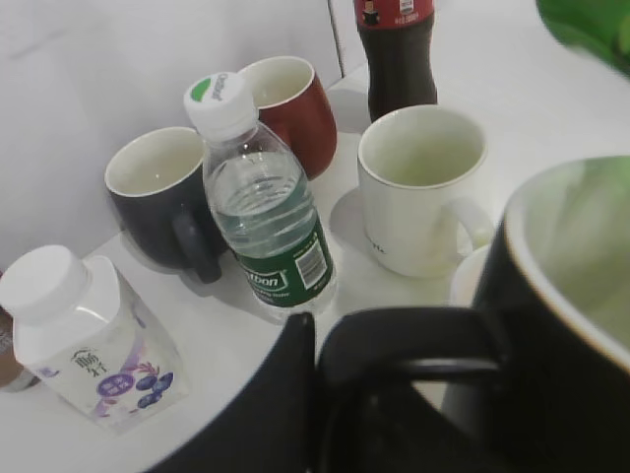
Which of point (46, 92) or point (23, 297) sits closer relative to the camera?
point (23, 297)

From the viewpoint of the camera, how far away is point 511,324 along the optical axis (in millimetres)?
80

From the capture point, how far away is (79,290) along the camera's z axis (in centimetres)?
25.0

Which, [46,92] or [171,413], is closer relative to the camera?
[171,413]

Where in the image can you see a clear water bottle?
(261, 222)

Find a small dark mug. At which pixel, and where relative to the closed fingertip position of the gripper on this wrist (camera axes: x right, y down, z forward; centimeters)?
(162, 192), offset (-10.6, -5.4, 21.0)

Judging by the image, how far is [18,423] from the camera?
326 millimetres

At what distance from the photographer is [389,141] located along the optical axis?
1.124ft

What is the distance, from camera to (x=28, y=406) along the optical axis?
1.096 ft

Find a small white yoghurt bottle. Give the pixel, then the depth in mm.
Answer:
(74, 335), 246 mm

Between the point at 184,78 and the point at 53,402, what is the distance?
26.8cm

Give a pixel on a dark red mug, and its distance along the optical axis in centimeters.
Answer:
[286,103], 38.2 centimeters

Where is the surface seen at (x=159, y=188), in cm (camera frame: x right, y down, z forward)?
(-12.3, -2.5, 38.5)

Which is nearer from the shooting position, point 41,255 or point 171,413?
point 41,255

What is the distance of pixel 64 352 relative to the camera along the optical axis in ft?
0.807

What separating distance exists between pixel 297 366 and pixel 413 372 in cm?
2.3

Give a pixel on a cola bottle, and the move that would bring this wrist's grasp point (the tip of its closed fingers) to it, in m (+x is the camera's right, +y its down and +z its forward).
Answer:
(399, 54), offset (0.064, -0.167, 0.268)

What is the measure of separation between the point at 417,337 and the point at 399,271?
265mm

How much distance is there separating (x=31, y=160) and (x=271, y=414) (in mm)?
359

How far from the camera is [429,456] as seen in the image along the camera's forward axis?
0.064 meters

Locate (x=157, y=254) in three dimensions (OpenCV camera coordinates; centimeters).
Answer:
(-11.6, 2.5, 35.8)

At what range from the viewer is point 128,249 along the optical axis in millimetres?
422
